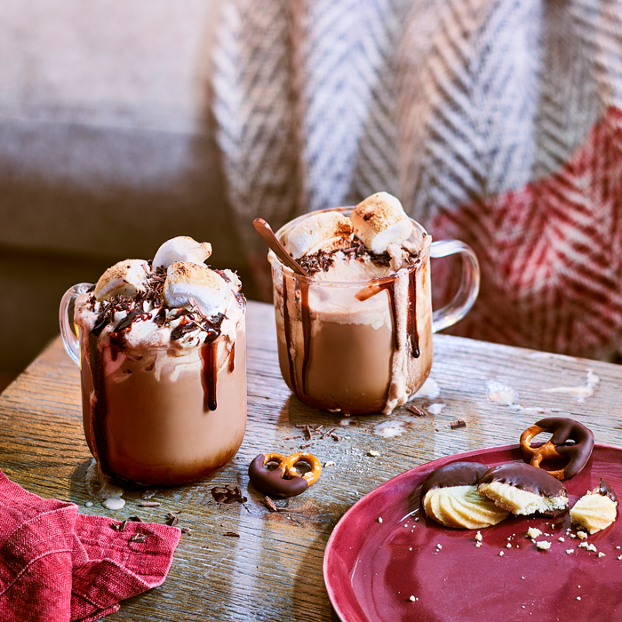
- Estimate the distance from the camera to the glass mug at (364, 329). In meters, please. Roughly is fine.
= 0.60
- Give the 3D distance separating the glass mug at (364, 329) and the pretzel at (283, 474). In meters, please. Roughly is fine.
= 0.09
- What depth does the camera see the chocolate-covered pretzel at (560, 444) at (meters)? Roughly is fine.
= 0.59
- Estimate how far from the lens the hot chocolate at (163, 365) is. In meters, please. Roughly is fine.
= 0.53
